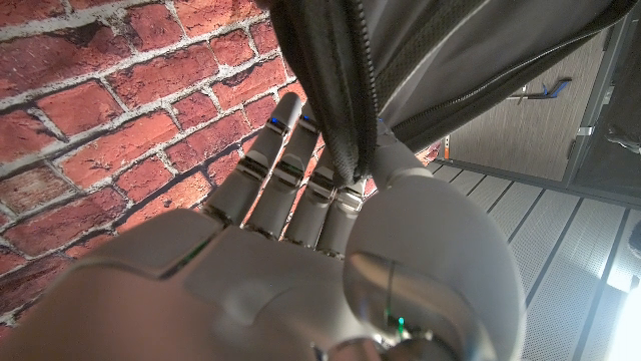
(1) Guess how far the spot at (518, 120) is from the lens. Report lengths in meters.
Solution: About 1.764 meters from the camera.
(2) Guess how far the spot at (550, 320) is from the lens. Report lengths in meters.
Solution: About 1.099 meters from the camera.
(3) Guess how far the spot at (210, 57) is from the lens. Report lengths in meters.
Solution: About 0.473 meters from the camera.
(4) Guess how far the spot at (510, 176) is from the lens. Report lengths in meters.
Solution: About 1.987 meters from the camera.
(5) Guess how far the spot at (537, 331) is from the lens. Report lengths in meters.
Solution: About 1.075 meters from the camera.
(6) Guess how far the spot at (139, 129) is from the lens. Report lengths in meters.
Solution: About 0.425 meters from the camera.
